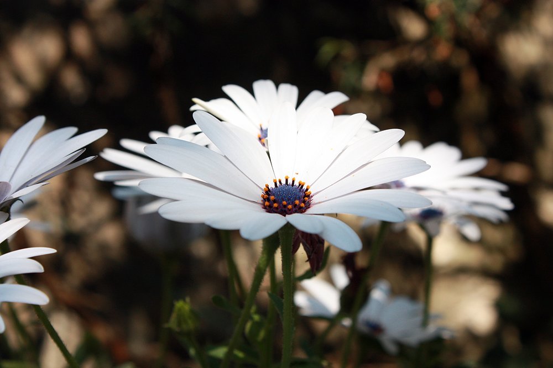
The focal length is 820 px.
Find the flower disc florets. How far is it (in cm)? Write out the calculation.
Position in the image: (286, 197)
Edges: (261, 198), (311, 195)
Size in pixels = √((311 - 261)² + (198 - 195)²) = 50 px
Physical size ≈ 1.2 cm
Depth = focal length × physical size / size in pixels = 820 × 1.2 / 50 = 19.7 cm
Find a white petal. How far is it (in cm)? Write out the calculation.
Position in the image: (204, 166)
Edges: (147, 145), (260, 192)
Size in pixels = √((260 - 147)² + (192 - 145)²) = 122 px
Physical size ≈ 2.7 cm
Depth = focal length × physical size / size in pixels = 820 × 2.7 / 122 = 18.1 cm
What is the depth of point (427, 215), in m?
0.26
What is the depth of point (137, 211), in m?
0.28
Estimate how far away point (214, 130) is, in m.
0.18
